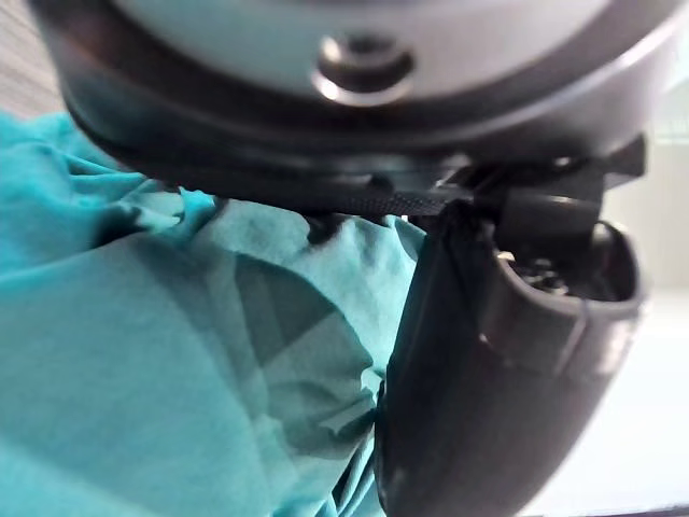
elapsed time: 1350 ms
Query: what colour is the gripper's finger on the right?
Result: the finger is black.
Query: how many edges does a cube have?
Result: 12 edges
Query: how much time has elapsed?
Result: 1350 ms
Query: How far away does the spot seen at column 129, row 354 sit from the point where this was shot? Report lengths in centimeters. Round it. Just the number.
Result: 7
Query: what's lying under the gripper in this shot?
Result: there's a crumpled piece of cloth spread out beneath it.
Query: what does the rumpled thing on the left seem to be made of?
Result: it looks like soft fabric.
